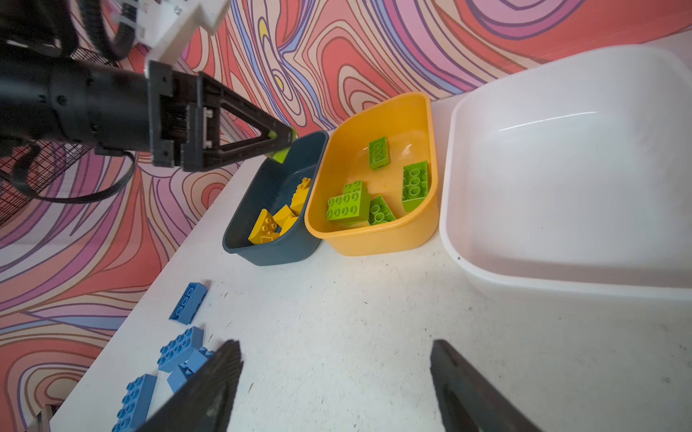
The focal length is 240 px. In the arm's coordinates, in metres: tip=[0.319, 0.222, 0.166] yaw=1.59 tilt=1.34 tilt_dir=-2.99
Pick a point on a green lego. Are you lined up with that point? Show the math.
Green lego: at (349, 206)
Going straight down, the gripper lands at: (427, 424)
Error right in the picture ≈ -0.029 m
Error up in the picture ≈ 0.211 m
Picture right, in the arm's axes = (cos(yaw), sin(yaw)) = (cos(1.59), sin(1.59)) = (-0.019, 1.000)
Picture up, in the arm's axes = (-sin(yaw), cos(yaw)) = (-1.000, -0.019)
Move = error right × picture right + error up × picture up = -0.029 × (-0.019, 1.000) + 0.211 × (-1.000, -0.019) = (-0.210, -0.033) m
Target = tip + move = (0.319, 0.222) + (-0.210, -0.033) = (0.109, 0.189) m
Distance to move = √((-0.210)² + (-0.033)²) = 0.213 m
Lined up (within 0.02 m)? 0.213 ≥ 0.02, so no
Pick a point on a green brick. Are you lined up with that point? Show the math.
Green brick: at (378, 147)
Going straight down, the gripper lands at: (427, 424)
Error right in the picture ≈ 0.028 m (as if seen from straight overhead; perspective puts the point's pixel left of the landing spot)
Error up in the picture ≈ 0.344 m
Picture right, in the arm's axes = (cos(yaw), sin(yaw)) = (cos(1.59), sin(1.59)) = (-0.019, 1.000)
Picture up, in the arm's axes = (-sin(yaw), cos(yaw)) = (-1.000, -0.019)
Move = error right × picture right + error up × picture up = 0.028 × (-0.019, 1.000) + 0.344 × (-1.000, -0.019) = (-0.345, 0.021) m
Target = tip + move = (0.319, 0.222) + (-0.345, 0.021) = (-0.026, 0.243) m
Distance to move = √((-0.345)² + 0.021²) = 0.346 m
Lined up (within 0.02 m)? 0.346 ≥ 0.02, so no
